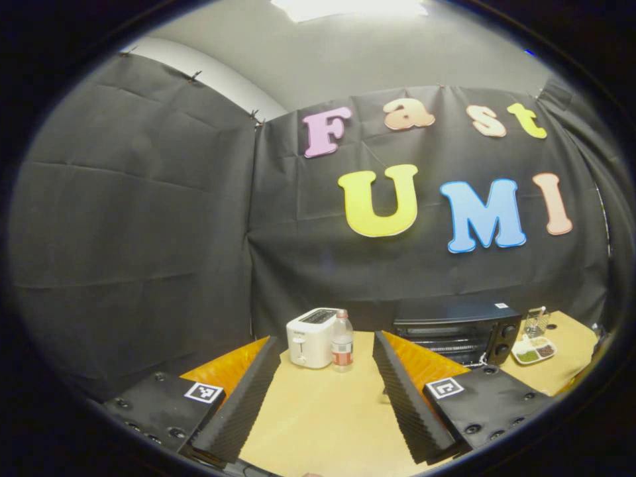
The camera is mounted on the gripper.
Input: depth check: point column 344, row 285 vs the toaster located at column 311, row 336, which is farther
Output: point column 344, row 285
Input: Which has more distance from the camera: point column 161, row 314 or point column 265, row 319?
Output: point column 265, row 319
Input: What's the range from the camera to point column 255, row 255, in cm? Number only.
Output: 105.8
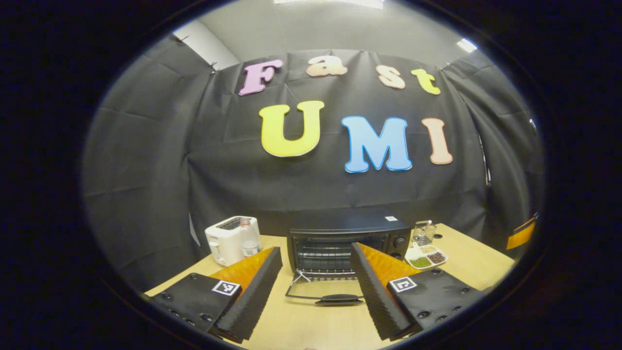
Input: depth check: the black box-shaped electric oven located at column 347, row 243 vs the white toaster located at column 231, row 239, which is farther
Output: black box-shaped electric oven
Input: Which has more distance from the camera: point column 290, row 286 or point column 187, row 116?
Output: point column 187, row 116
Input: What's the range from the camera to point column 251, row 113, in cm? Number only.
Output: 78.4
